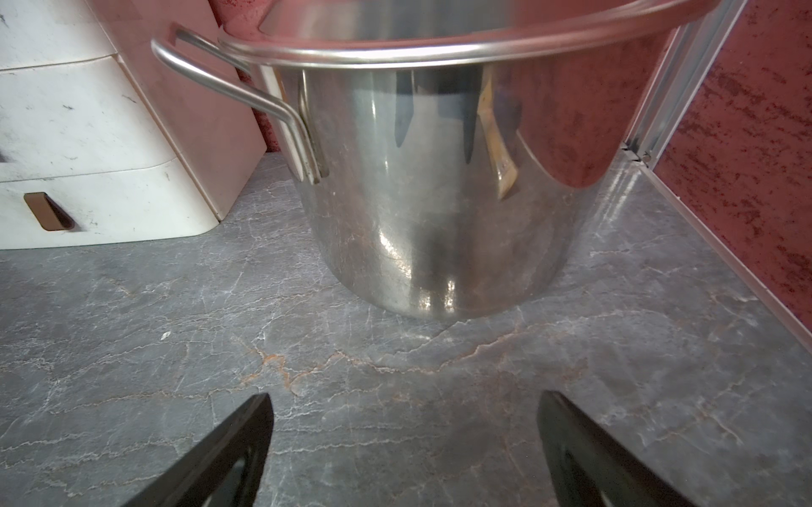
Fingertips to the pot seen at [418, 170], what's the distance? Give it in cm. 9.0 cm
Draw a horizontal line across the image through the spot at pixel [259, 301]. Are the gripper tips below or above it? below
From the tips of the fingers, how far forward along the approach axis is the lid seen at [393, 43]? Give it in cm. 4.8 cm
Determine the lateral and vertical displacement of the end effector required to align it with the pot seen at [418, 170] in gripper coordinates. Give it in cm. right: 0.7 cm and up: 6.0 cm
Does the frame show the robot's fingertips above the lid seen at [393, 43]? no
